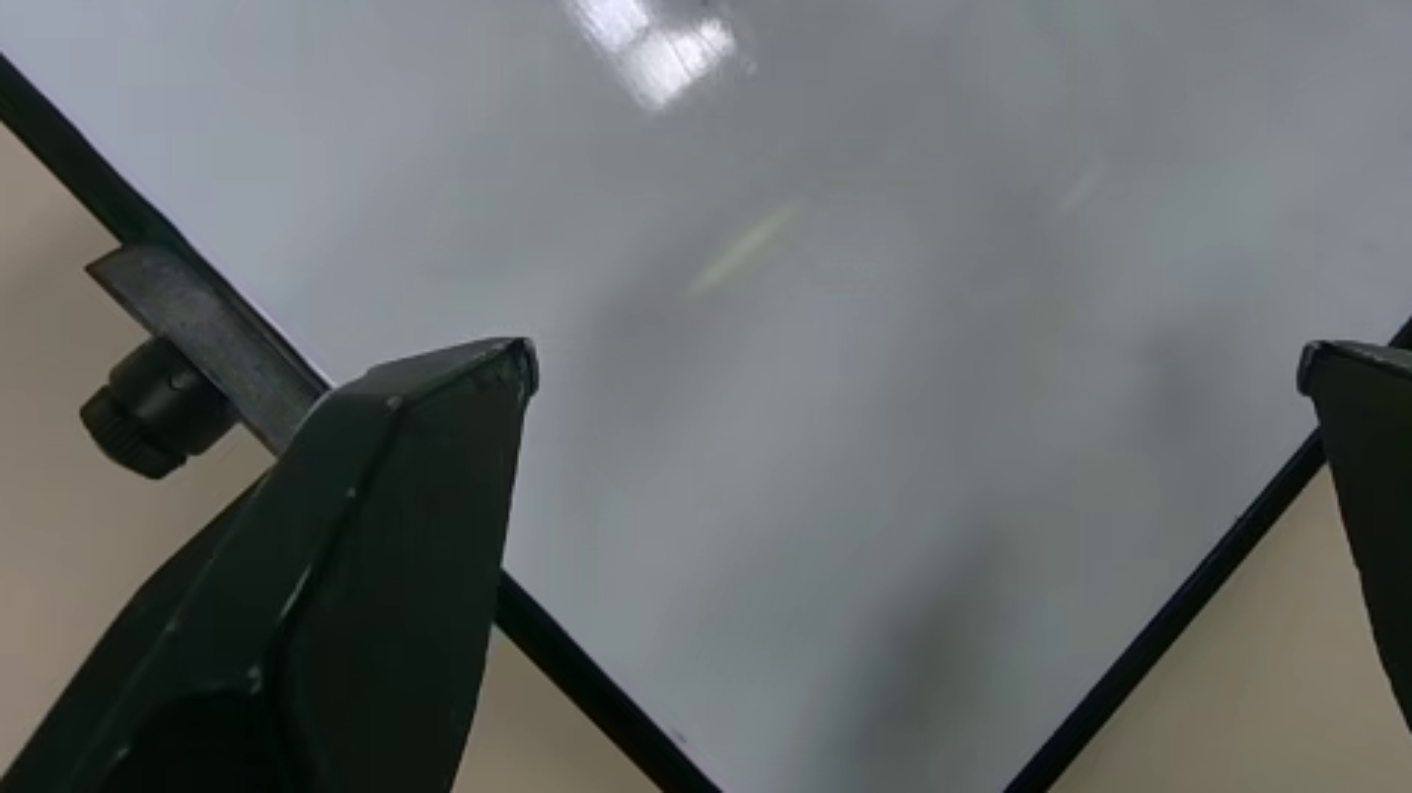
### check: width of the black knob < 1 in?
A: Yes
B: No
A

